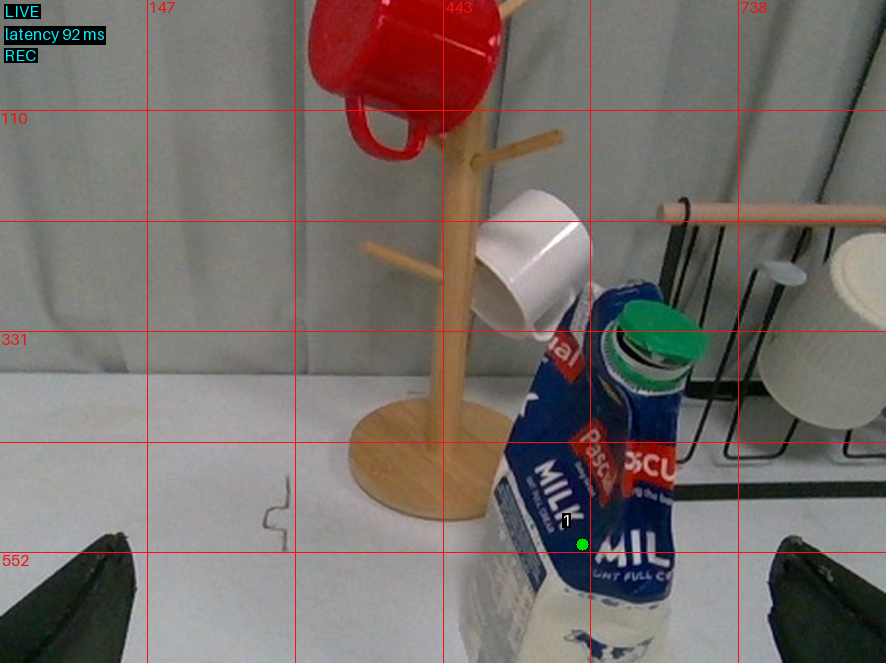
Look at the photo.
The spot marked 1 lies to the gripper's right.
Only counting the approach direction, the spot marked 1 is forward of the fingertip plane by 15 centimeters.
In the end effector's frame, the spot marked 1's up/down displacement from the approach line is 14 centimeters down.
